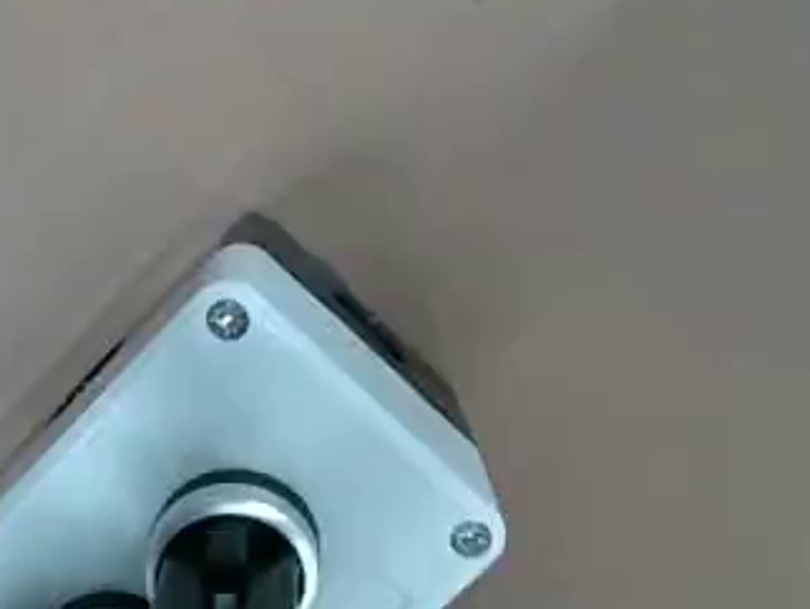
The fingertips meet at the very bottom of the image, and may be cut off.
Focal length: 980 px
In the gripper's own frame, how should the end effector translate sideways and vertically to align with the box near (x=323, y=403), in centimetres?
1.4 centimetres to the right and 2.9 centimetres up.
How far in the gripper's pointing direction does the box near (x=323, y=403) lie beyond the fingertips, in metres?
0.011 metres.
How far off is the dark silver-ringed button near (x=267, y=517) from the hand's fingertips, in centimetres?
1.3 centimetres.
